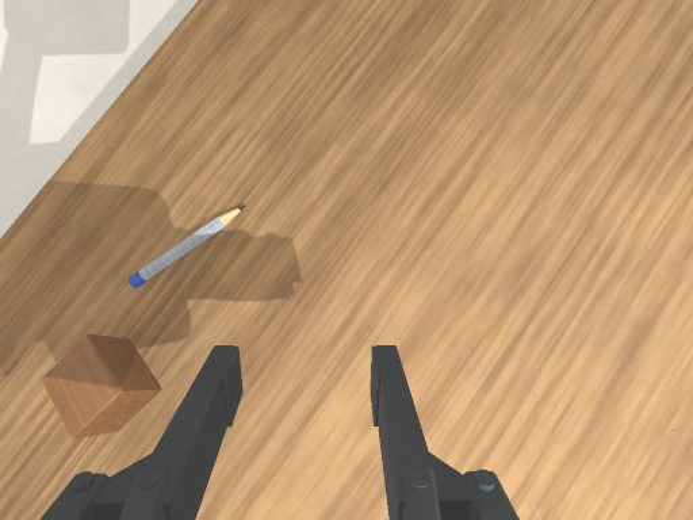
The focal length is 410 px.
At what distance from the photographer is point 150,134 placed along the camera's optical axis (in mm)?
335

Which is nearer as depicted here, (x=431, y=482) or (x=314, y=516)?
(x=431, y=482)

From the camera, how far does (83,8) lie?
58.5cm

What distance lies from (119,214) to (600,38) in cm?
36.7

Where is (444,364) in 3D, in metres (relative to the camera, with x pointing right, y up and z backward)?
(0.057, -0.061, -0.240)

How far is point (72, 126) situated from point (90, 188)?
0.430 m

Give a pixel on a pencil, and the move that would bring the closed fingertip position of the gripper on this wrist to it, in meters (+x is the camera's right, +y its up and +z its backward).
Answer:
(182, 248), offset (-0.101, 0.049, -0.136)

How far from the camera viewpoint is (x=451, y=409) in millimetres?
232

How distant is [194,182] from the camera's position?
31.3cm

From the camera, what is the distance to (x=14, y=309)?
12.51 inches

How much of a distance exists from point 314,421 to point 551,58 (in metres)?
0.283

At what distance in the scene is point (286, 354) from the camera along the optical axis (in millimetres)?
262

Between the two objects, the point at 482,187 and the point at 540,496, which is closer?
the point at 540,496

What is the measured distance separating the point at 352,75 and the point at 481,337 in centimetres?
21.0

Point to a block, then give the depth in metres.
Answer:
[100,386], 0.242 metres

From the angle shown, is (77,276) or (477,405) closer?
(477,405)

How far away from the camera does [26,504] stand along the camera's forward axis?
273 mm

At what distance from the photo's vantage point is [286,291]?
0.896ft

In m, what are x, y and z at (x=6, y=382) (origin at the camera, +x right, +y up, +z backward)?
(-0.250, -0.090, -0.302)
